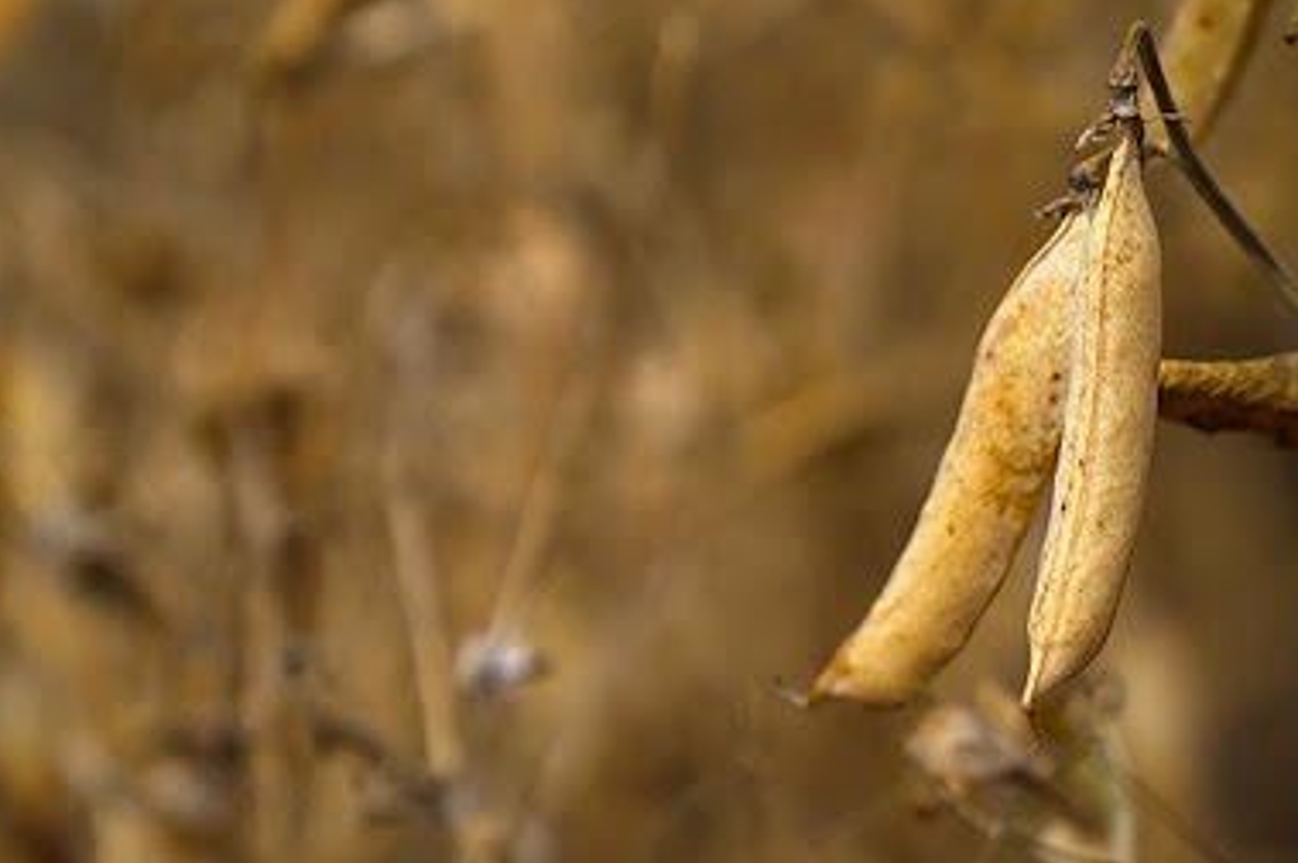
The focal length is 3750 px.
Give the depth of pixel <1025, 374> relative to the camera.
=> 36.1 centimeters
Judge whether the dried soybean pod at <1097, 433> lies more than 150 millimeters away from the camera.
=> yes
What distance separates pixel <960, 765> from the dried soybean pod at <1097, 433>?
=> 8.4 centimeters
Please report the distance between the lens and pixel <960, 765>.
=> 42.2 centimeters
